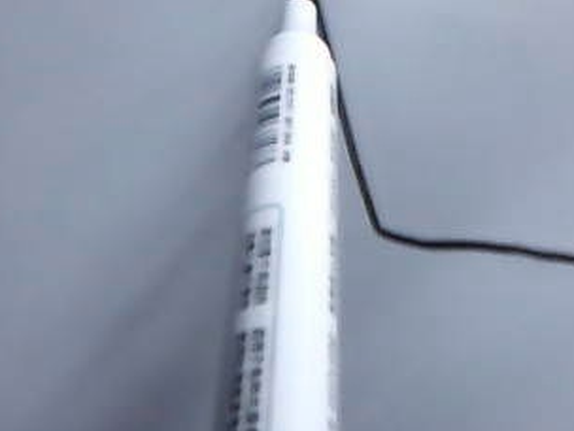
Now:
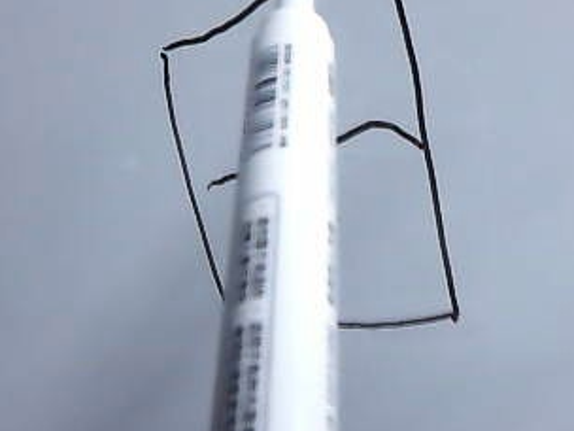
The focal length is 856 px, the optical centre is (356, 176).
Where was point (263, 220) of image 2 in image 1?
moved
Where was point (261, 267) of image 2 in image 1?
moved
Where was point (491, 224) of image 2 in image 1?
out of view
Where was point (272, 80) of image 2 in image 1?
moved
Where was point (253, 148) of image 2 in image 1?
moved
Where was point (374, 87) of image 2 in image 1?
out of view
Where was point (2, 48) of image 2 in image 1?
out of view
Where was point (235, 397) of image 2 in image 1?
on the gripper
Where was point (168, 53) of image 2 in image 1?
out of view
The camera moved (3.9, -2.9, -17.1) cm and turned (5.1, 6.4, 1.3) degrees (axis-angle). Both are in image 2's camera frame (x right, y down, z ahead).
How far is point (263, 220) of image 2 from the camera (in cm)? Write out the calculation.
In image 1: it moved, so can't triangulate
Estimated depth: about 11.4 cm
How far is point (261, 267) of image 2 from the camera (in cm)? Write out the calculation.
In image 1: it moved, so can't triangulate
Estimated depth: about 10.9 cm
